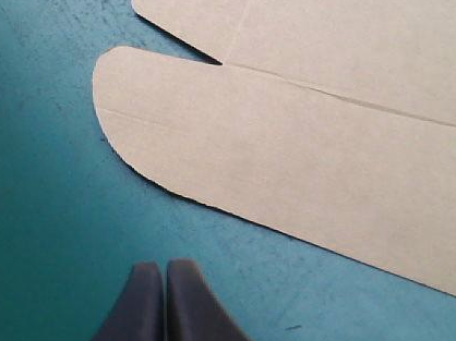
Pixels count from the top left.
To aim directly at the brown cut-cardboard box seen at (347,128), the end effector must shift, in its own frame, down.
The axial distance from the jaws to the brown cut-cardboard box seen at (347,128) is 22.7 cm.
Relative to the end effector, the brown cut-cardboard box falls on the right.
